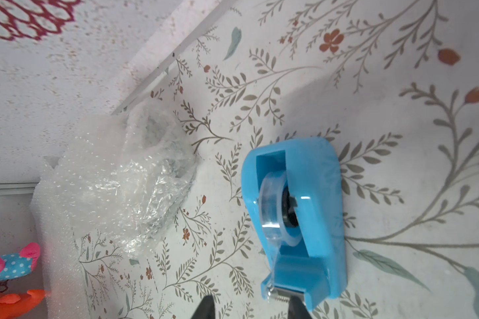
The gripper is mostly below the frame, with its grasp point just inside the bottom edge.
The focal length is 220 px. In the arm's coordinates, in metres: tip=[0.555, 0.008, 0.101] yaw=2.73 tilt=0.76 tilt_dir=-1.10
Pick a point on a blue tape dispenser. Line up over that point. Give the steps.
Blue tape dispenser: at (291, 175)
Going straight down, the gripper lands at: (302, 271)
Error right in the picture ≈ 0.000 m
Error up in the picture ≈ 0.056 m
Picture right, in the arm's axes = (cos(yaw), sin(yaw)) = (cos(2.73), sin(2.73)) = (-0.916, 0.400)
Picture up, in the arm's axes = (-sin(yaw), cos(yaw)) = (-0.400, -0.916)
Move = error right * picture right + error up * picture up = 0.000 * (-0.916, 0.400) + 0.056 * (-0.400, -0.916) = (-0.022, -0.051) m
Target = tip + move = (0.555, 0.008) + (-0.022, -0.051) = (0.533, -0.043) m
Distance to move = sqrt((-0.022)^2 + (-0.051)^2) = 0.056 m
Lined up already (within 0.02 m)? 0.056 >= 0.02, so no
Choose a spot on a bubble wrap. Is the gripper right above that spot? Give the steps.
Bubble wrap: at (131, 147)
Going straight down, the gripper lands at: (302, 271)
Error right in the picture ≈ -0.150 m
Error up in the picture ≈ 0.079 m
Picture right, in the arm's axes = (cos(yaw), sin(yaw)) = (cos(2.73), sin(2.73)) = (-0.916, 0.400)
Picture up, in the arm's axes = (-sin(yaw), cos(yaw)) = (-0.400, -0.916)
Move = error right * picture right + error up * picture up = -0.150 * (-0.916, 0.400) + 0.079 * (-0.400, -0.916) = (0.106, -0.132) m
Target = tip + move = (0.555, 0.008) + (0.106, -0.132) = (0.661, -0.124) m
Distance to move = sqrt(0.106^2 + (-0.132)^2) = 0.169 m
Lined up (within 0.02 m)? 0.169 >= 0.02, so no
